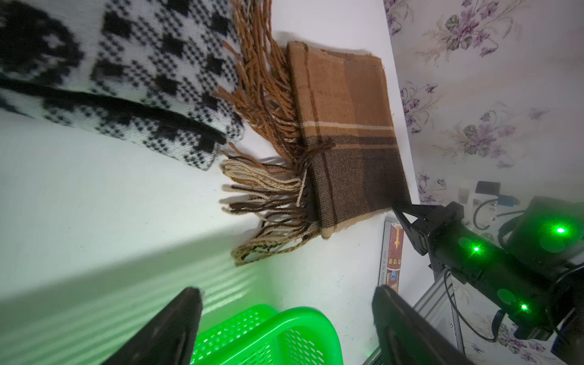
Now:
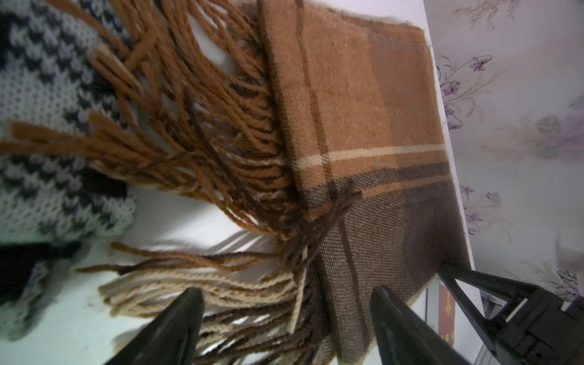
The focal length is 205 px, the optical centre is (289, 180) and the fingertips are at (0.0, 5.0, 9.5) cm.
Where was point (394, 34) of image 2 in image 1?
[360, 61]
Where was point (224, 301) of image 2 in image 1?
[266, 185]
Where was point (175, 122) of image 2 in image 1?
[256, 97]
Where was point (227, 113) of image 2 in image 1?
[274, 96]
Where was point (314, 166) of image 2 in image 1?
[311, 126]
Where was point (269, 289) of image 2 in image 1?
[287, 184]
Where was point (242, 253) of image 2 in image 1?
[277, 165]
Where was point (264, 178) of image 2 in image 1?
[287, 131]
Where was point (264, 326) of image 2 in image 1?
[284, 201]
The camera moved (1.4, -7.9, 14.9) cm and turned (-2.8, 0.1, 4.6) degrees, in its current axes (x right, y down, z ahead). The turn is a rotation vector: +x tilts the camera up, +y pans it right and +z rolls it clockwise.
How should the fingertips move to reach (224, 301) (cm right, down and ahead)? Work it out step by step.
Same point in image 1: (266, 185)
Lens distortion: small
With the camera's turn undone = (266, 185) rotated by (2.8, -0.1, -4.6) degrees = (266, 177)
Shift in y = 177 − 301 = -124 px
Pixels from centre = 177 − 180 = -3 px
Depth = (focal length × move down − pixels from centre × move ahead) / shift = (205 × (-7.9) − (-3) × 14.9) / (-124) = (-1619.5 − (-44.7)) / (-124) = -1574.8 / (-124) = 12.7 cm
Right of the camera ≈ -4.1 cm
Down from the camera ≈ 7.1 cm
Offset = (right, down, depth) − fingertips = (-4.1, 7.1, 12.7) − (0.0, 5.0, 9.5) = (-4.1, 2.1, 3.2) cm
If I closed now, would that point be between the fingertips? no
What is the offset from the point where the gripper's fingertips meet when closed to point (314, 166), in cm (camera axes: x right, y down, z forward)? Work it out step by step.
Same point in image 1: (311, 126)
Lens distortion: small, but non-square pixels can throw off triangulation
Depth ≈ 14.6 cm
Right of the camera = (x − centre x) × depth / focal length = (314 − 289) × 14.6 / 205 = 1.8 cm
Down from the camera = (y − centre y) × depth / focal length = (166 − 180) × 14.6 / 205 = -1.0 cm
Offset = (right, down, depth) − fingertips = (1.8, -1.0, 14.6) − (0.0, 5.0, 9.5) = (1.8, -6.0, 5.1) cm
If I closed now, would that point be between the fingertips? no
